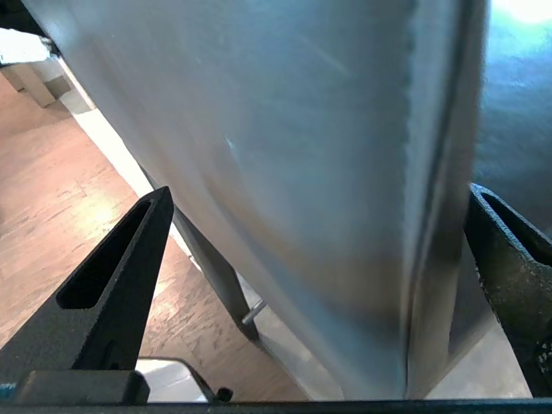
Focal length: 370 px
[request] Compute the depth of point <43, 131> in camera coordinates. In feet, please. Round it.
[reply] around 5 feet
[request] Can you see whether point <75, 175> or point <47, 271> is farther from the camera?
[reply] point <75, 175>
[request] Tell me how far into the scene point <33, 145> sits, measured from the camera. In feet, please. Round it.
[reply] around 5 feet
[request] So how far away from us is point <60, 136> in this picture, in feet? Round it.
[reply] around 5 feet
